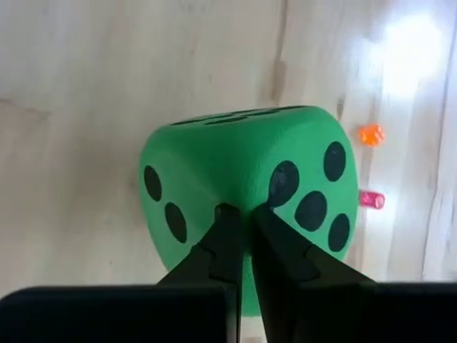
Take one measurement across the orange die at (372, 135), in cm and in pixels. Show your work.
True size: about 2.0 cm
Edges: (360, 140), (382, 132)
Apparent size = sqrt((382 - 360)^2 + (140 - 132)^2) = 23 px
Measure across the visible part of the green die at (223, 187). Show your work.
True size: about 10.3 cm
Edges: (141, 192), (356, 180)
Apparent size = sqrt((356 - 141)^2 + (192 - 180)^2) = 215 px
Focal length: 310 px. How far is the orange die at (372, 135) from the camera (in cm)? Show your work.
Distance from the camera = focal length * true size / apparent size = 310 * 2.0 / 23 = 27.0 cm
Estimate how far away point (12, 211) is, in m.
0.177
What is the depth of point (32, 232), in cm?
18.2
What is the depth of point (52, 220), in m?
0.186
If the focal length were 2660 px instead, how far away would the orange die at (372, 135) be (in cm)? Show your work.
Distance from the camera = focal length * true size / apparent size = 2660 * 2.0 / 23 = 231.3 cm
